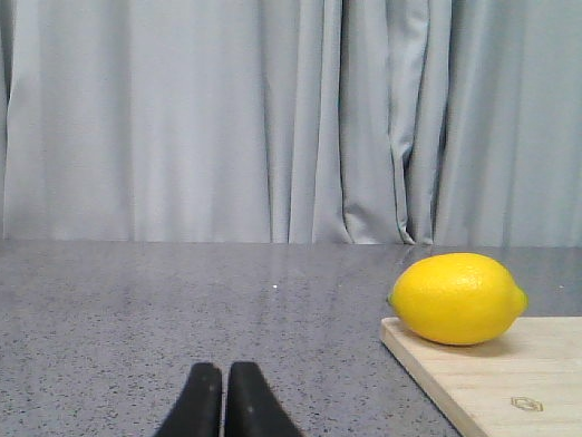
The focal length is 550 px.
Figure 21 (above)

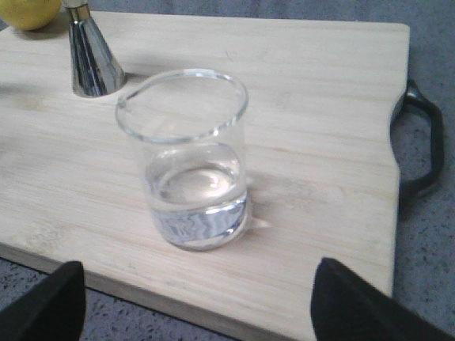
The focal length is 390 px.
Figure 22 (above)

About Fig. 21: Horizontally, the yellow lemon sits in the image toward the right.
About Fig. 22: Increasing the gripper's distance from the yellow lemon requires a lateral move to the right.
